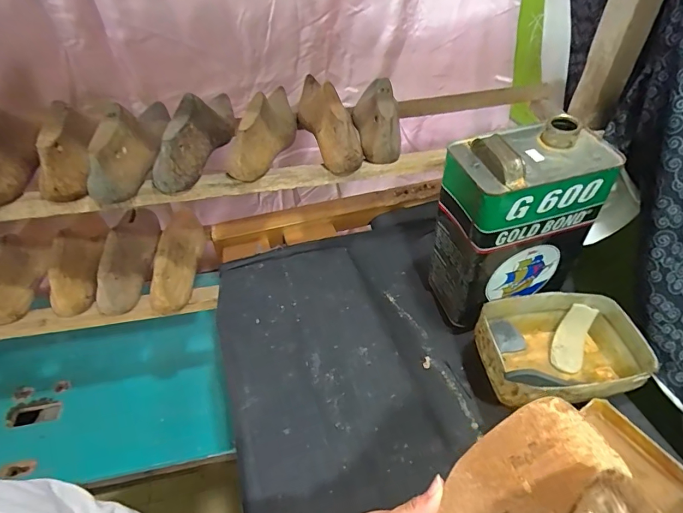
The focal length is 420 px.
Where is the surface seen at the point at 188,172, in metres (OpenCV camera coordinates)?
(-0.181, -0.100, 0.502)

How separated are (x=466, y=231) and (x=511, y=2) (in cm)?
69.1

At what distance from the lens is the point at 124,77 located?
0.805m

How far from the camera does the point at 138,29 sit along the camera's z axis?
0.788 meters

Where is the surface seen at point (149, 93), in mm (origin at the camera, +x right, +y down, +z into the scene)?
(-382, -326, 844)

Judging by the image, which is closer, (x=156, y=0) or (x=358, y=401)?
(x=358, y=401)

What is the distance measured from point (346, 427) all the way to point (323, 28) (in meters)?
0.835

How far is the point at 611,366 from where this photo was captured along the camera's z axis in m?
0.535

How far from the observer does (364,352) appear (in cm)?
56.0

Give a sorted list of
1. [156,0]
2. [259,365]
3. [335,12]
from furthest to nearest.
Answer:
[335,12]
[156,0]
[259,365]

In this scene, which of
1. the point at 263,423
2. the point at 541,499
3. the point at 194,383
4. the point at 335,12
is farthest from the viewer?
the point at 335,12

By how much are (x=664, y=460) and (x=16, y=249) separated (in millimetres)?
870

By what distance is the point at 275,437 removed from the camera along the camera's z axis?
1.573ft

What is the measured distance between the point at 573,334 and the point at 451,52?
745mm

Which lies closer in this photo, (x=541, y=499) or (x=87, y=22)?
(x=541, y=499)

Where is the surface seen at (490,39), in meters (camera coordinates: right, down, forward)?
(0.339, -0.492, 0.962)

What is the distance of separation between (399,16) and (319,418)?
90.4 centimetres

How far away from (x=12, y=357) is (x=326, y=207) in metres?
0.706

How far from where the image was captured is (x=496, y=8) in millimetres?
914

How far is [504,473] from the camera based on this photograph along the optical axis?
251mm

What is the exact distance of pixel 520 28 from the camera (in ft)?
2.938

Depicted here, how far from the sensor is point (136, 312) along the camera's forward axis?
63.8 centimetres

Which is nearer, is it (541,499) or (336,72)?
(541,499)
